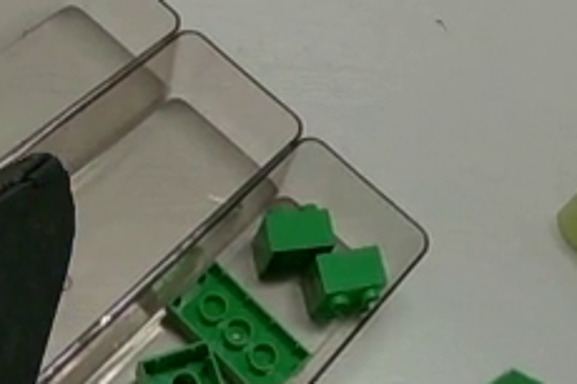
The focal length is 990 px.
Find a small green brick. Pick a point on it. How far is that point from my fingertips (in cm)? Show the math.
Where the fingertips would meet: pixel (339, 180), depth ≈ 14.9 cm
Small green brick: pixel (347, 284), depth ≈ 45.4 cm
Ahead = object depth − fingertip depth = 45.4 − 14.9 = 30.5 cm
Right of the fingertips ≈ -0.7 cm
Down from the fingertips ≈ 8.2 cm
Total distance = √(ahead² + right² + down²) = √(30.5² + (-0.7)² + 8.2²) = 31.6 cm
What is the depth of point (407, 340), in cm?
48.4
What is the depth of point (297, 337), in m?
0.466
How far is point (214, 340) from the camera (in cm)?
44.6
